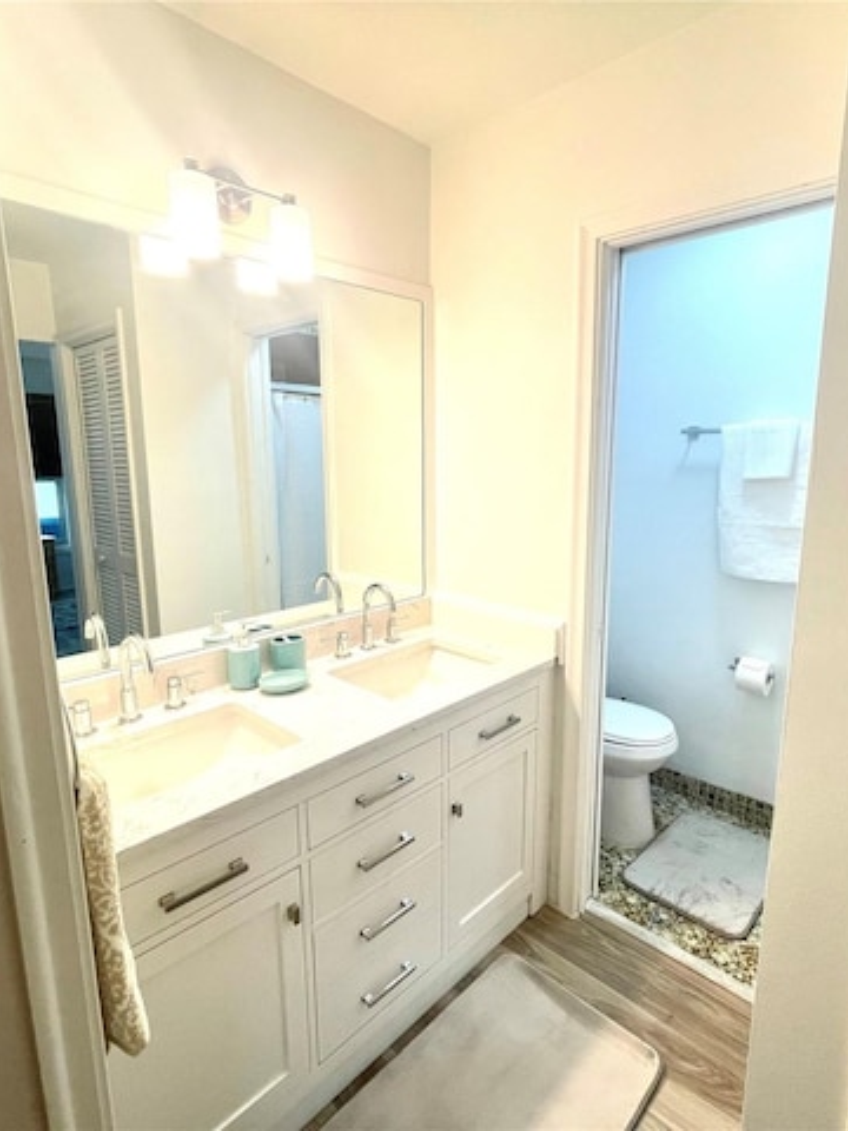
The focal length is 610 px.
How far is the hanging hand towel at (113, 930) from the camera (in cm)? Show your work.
Edge pixels: (81, 768), (131, 1057)
Actual size ≈ 31.6 cm
Apparent size = √((131 − 81)² + (1057 − 768)²) = 293 px
Distance = focal length × actual size ÷ apparent size = 610 × 31.6 ÷ 293 = 65.8 cm
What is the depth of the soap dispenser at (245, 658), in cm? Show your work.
Edge pixels: (244, 632), (244, 691)
Actual size ≈ 15.5 cm
Apparent size = 691 − 632 = 59 px
Distance = focal length × actual size ÷ apparent size = 610 × 15.5 ÷ 59 = 160.3 cm
